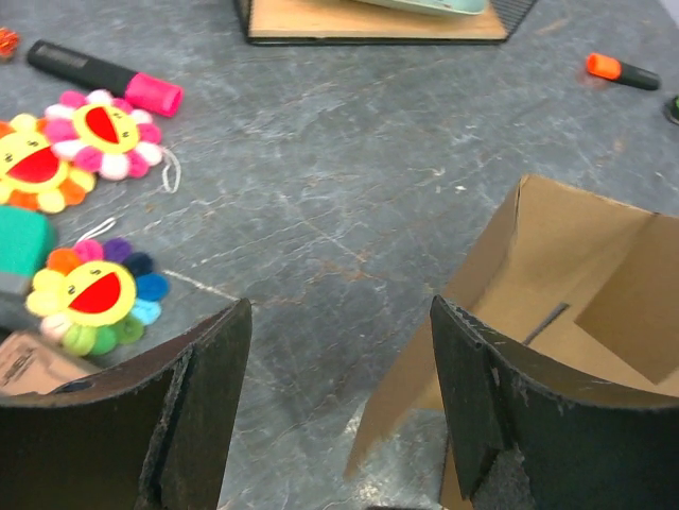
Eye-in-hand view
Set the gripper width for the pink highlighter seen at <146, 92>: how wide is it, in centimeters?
around 2.1 centimeters
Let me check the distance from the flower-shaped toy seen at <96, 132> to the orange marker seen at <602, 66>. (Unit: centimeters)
around 53.3 centimeters
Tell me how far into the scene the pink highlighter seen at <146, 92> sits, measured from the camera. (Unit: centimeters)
around 30.2 centimeters
